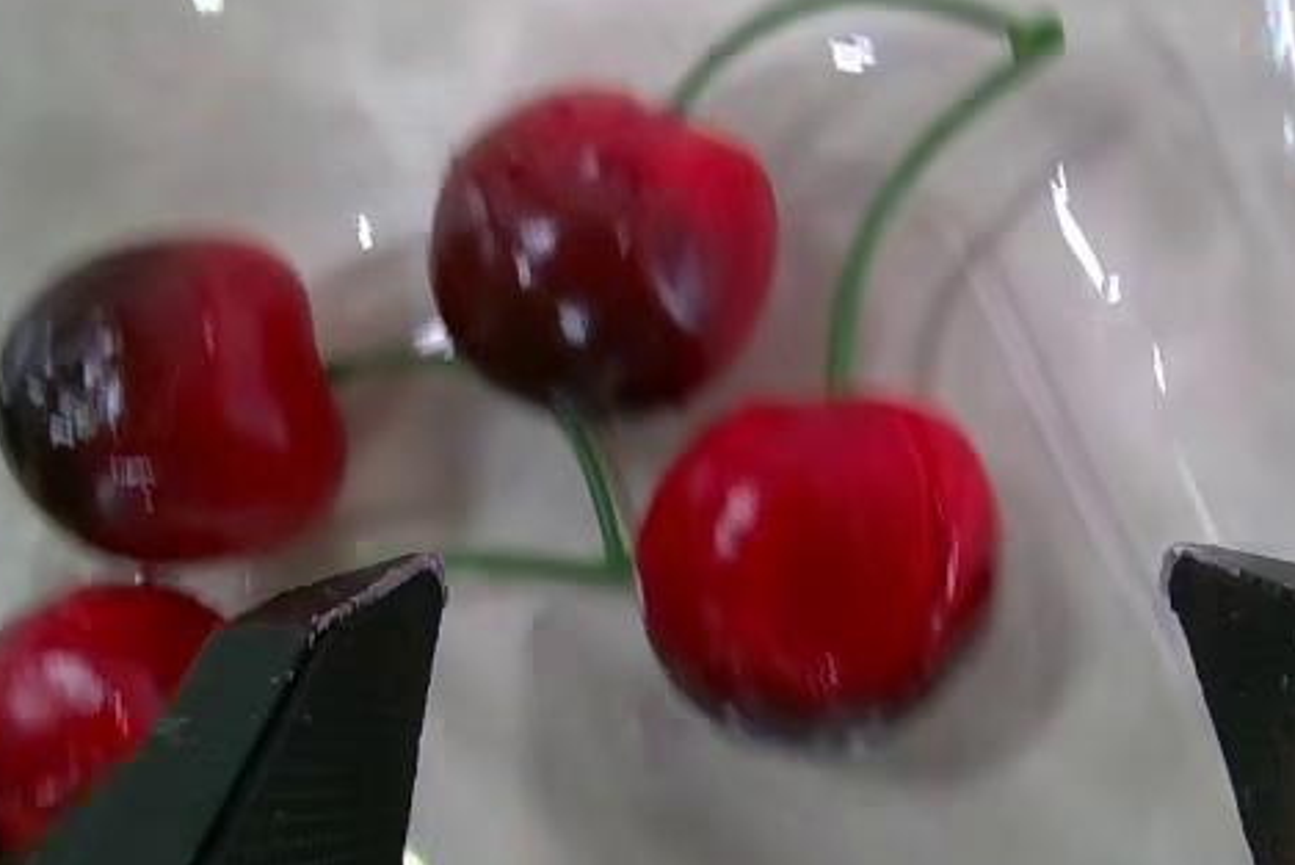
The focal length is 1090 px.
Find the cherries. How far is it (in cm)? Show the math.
Pixel: (603, 247)
Endpoints: (441, 195), (759, 315)
Span in pixels = √((759 − 441)² + (315 − 195)²) = 340 px
Actual span ≈ 3.1 cm
Distance = focal length × actual span ÷ span in pixels = 1090 × 3.1 ÷ 340 = 9.9 cm
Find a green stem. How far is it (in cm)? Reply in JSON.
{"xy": [865, 247], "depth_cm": 10.9}
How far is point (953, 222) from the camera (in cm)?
10.8
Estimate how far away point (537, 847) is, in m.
0.11
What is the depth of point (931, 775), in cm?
10.6
